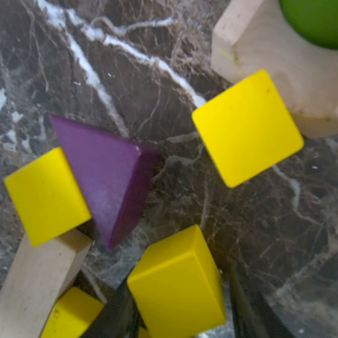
(1) As viewed from the wrist camera, by how much is the purple wedge at (104, 178) above or below the gripper's line?
Solution: Aligning the fingers with the purple wedge at (104, 178), as seen in the wrist camera, takes a vertical move of 5.1 centimetres up.
(2) Left or right: which way must the jaws travel to line up with the purple wedge at (104, 178)?
Solution: Relative to the gripper, the purple wedge at (104, 178) is on the left.
